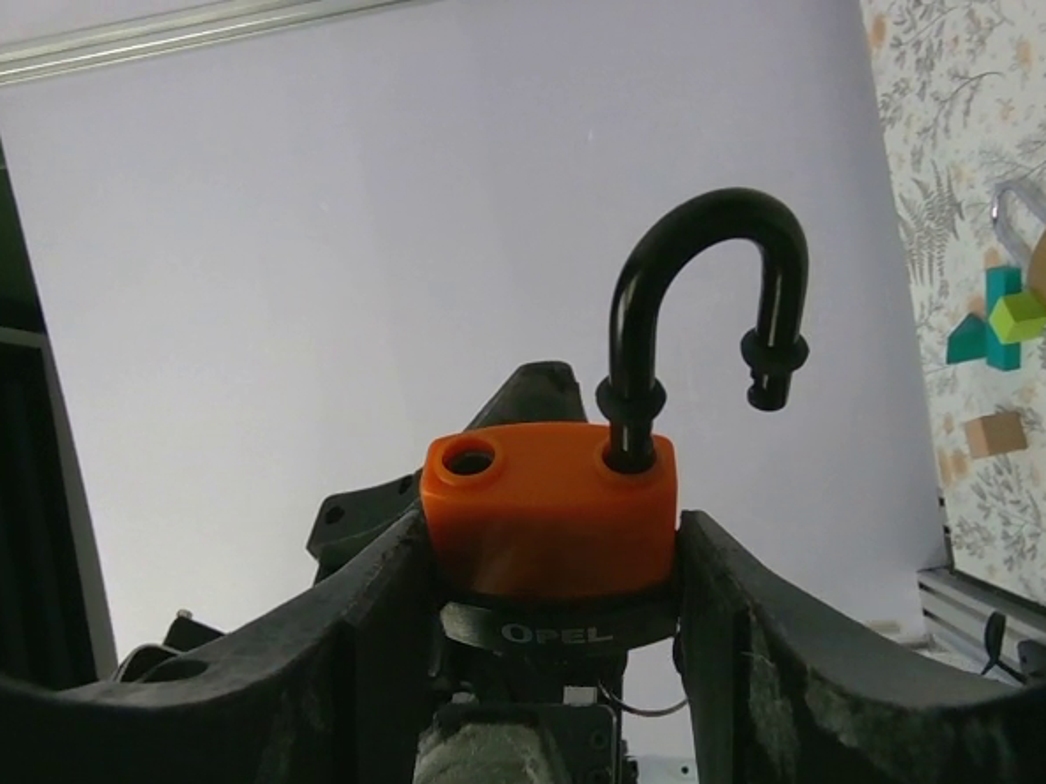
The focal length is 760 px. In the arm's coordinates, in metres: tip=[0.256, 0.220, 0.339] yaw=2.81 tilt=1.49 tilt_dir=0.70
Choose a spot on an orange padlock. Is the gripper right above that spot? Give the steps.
Orange padlock: at (548, 502)
Going straight down, the gripper lands: right of the picture
Gap right in the picture ≈ -0.014 m
Gap up in the picture ≈ 0.022 m
Picture right, in the arm's axes = (cos(yaw), sin(yaw)) = (cos(2.81), sin(2.81)) = (-0.946, 0.326)
Picture up, in the arm's axes = (-sin(yaw), cos(yaw)) = (-0.326, -0.946)
Move = gap right · picture right + gap up · picture up = -0.014 · (-0.946, 0.326) + 0.022 · (-0.326, -0.946) = (0.006, -0.025) m
Goal = tip + move = (0.256, 0.220) + (0.006, -0.025) = (0.262, 0.195) m
Distance to move = √(0.006² + (-0.025)²) = 0.026 m
Lined up (within 0.02 m)? 0.026 ≥ 0.02, so no
